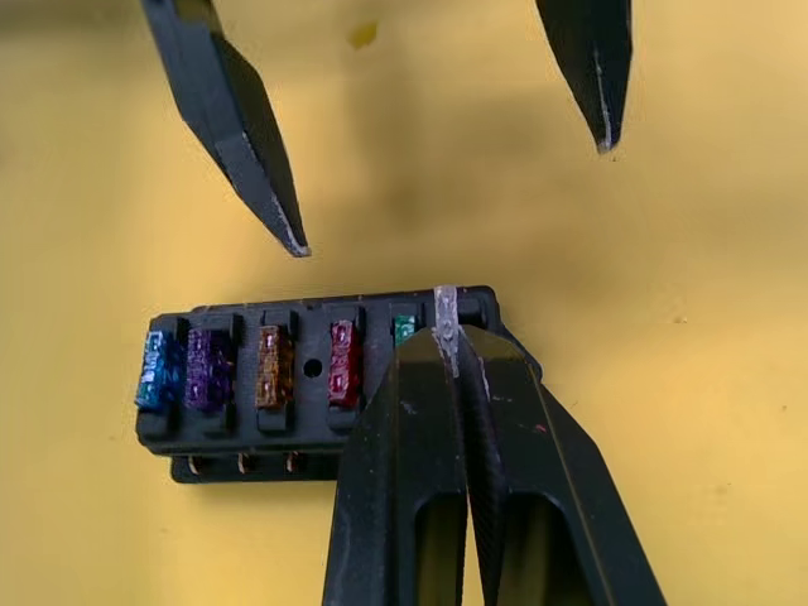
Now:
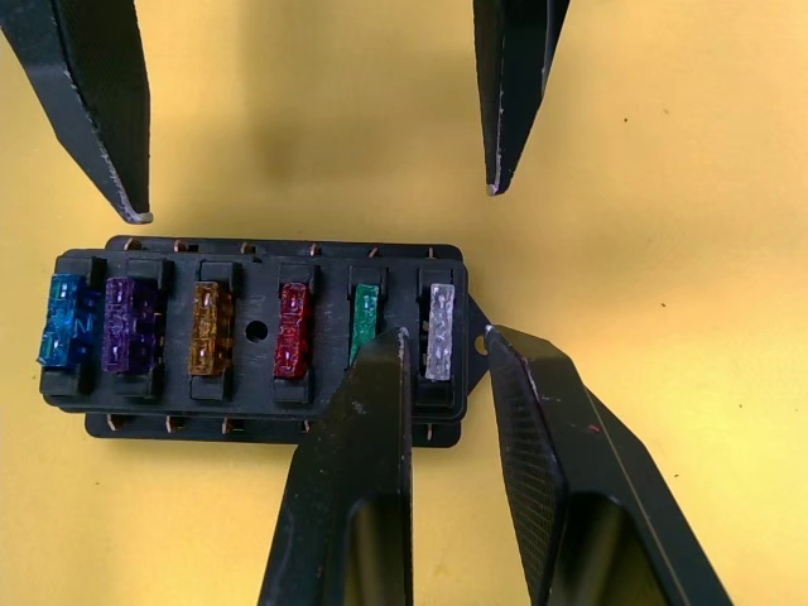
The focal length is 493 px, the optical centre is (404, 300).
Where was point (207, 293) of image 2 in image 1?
[269, 336]
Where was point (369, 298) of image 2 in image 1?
[407, 327]
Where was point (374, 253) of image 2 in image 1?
[413, 296]
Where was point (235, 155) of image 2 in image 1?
hidden
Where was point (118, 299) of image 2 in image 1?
[197, 347]
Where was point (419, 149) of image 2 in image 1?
[444, 205]
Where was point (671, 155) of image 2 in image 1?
[675, 181]
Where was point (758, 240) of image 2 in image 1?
[778, 246]
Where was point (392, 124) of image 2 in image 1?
[418, 188]
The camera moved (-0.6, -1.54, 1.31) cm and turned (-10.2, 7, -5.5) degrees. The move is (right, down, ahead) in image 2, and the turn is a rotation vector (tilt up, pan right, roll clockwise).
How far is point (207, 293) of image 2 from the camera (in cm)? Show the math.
In image 1: (269, 336)
Lens distortion: small
Without the rotation = (269, 336) rotated by (10.2, -7, 5.5) degrees = (202, 231)
Shift in y = 231 − 293 = -62 px
Pixels from centre = 231 − 300 = -69 px
Depth = (focal length × move down − pixels from centre × move ahead) / shift = (493 × (-1.54) − (-69) × 1.31) / (-62) = (-759.22 − (-90.39)) / (-62) = -668.83 / (-62) = 10.8 cm
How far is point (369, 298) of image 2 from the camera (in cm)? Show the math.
In image 1: (407, 327)
Lens distortion: small
Without the rotation = (407, 327) rotated by (10.2, -7, 5.5) degrees = (348, 236)
Shift in y = 236 − 298 = -62 px
Pixels from centre = 236 − 300 = -64 px
Depth = (focal length × move down − pixels from centre × move ahead) / shift = (493 × (-1.54) − (-64) × 1.31) / (-62) = (-759.22 − (-83.84)) / (-62) = -675.38 / (-62) = 10.9 cm
